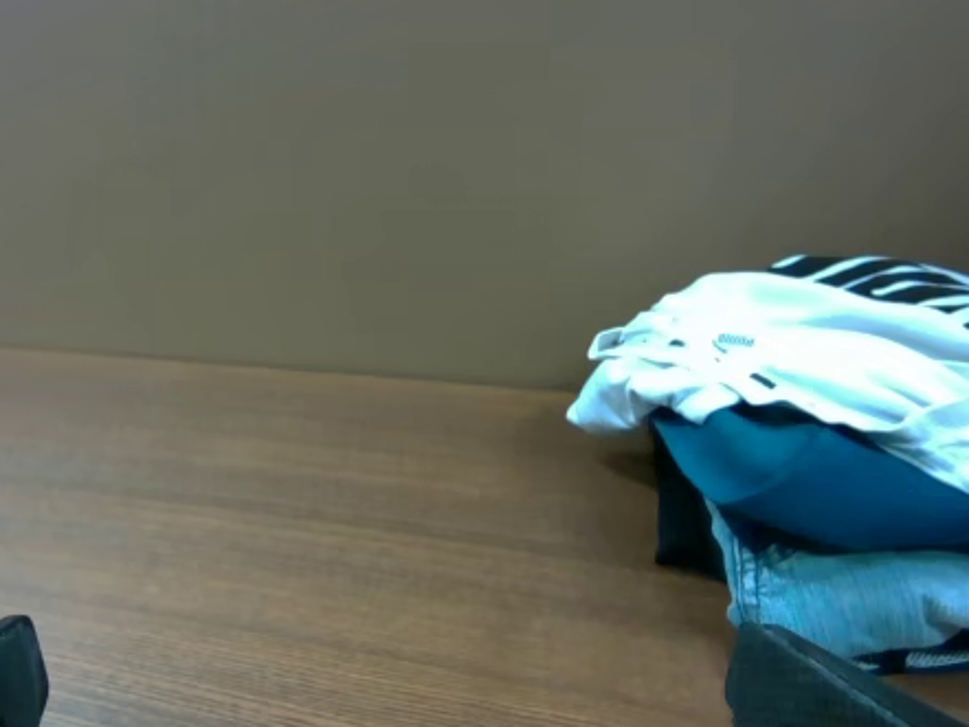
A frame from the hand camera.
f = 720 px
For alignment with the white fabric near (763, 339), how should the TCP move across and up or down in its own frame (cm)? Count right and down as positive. 20.0, 6.7
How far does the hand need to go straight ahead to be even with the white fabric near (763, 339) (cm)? 30.4
